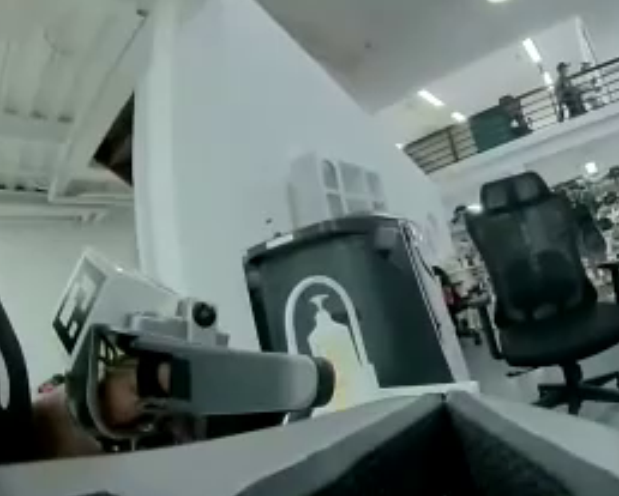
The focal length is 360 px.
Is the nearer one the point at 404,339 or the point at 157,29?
the point at 404,339

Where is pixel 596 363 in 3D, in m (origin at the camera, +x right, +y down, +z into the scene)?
(1.588, 0.731, 1.602)

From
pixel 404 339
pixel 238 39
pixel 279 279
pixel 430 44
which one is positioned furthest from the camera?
pixel 430 44

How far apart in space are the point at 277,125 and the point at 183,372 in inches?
116.08

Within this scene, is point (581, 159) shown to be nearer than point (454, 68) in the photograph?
Yes

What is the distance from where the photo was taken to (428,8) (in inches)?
199.45

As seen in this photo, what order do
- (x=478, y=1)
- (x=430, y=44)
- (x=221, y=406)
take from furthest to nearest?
(x=430, y=44) → (x=478, y=1) → (x=221, y=406)

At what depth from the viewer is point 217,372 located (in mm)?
180

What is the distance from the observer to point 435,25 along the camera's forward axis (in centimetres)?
539.3

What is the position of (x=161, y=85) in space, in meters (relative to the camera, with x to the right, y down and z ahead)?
(-0.616, -0.621, 1.414)

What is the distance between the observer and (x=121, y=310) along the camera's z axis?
223 millimetres

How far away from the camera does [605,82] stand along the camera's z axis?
13.888ft

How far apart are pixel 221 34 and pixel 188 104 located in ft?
1.48

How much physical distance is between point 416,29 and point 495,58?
1.54 meters

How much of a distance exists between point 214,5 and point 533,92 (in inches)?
226.11

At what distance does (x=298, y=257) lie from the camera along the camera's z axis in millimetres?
1328

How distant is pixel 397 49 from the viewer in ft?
19.51

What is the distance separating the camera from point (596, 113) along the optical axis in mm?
4270

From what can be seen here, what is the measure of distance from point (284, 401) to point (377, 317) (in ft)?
3.43

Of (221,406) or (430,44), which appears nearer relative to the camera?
(221,406)

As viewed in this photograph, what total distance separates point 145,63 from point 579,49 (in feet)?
21.52

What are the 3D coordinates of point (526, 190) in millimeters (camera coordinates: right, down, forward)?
(1028, -276, 1501)

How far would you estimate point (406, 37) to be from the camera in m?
5.74
